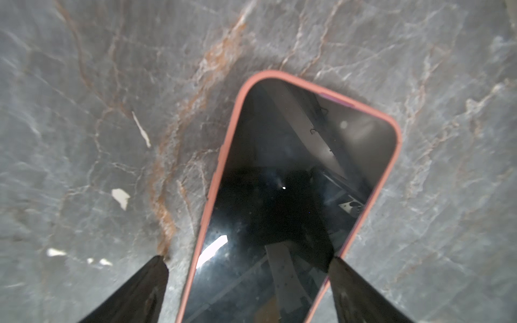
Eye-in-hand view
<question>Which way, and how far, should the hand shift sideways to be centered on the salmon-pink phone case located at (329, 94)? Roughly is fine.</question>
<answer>Right 3 centimeters</answer>
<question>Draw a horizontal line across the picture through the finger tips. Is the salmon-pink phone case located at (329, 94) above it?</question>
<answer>Yes</answer>
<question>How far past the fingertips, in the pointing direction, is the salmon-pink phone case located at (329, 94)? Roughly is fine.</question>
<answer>2 centimeters</answer>
